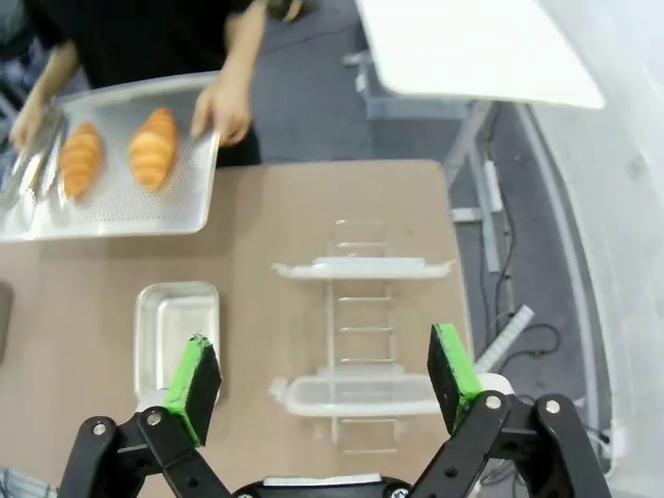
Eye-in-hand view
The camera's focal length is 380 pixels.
depth from camera for pixel [589, 176]
Give it in centimetres. Answer: Depth: 134.6 cm.
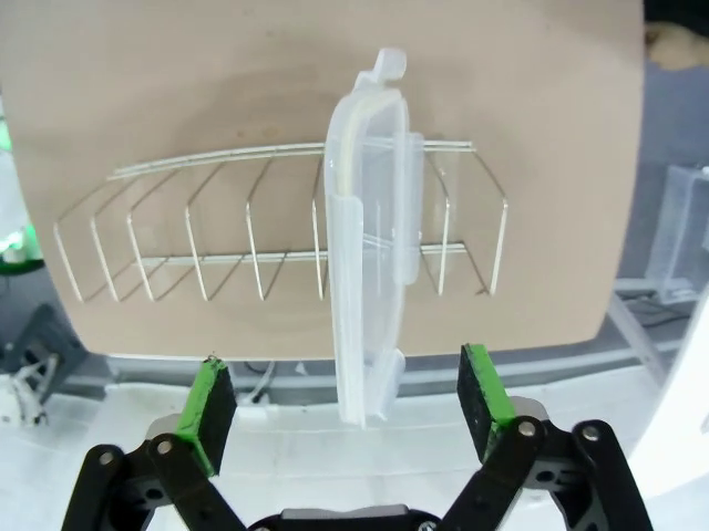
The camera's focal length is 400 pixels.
depth from camera for pixel [654, 333]
Give it in centimetres. Answer: Depth: 133.8 cm.
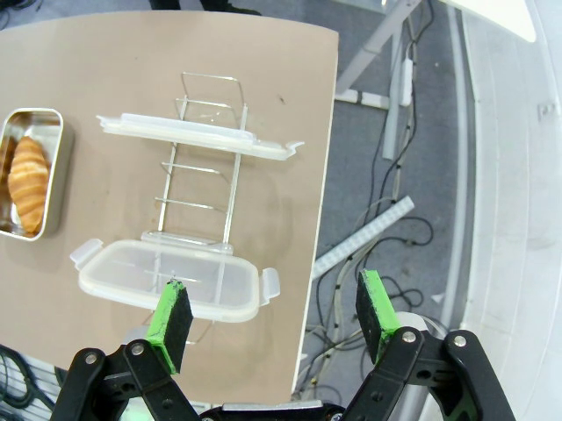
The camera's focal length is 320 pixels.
depth from camera for pixel [427, 153]
Give it in centimetres. Answer: Depth: 139.5 cm.
